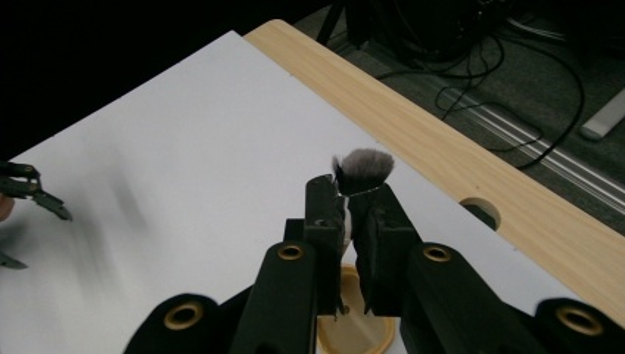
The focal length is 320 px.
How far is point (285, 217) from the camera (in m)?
0.388
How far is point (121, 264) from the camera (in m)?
0.397
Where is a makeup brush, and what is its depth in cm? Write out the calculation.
Location: (364, 173)
Edge pixels: (338, 177), (392, 159)
Size in pixels = √((392 - 338)² + (177 - 159)²) = 57 px
Real size ≈ 1.6 cm
Distance from the camera = focal length × real size / size in pixels = 320 × 1.6 / 57 = 9.0 cm
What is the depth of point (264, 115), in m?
0.487
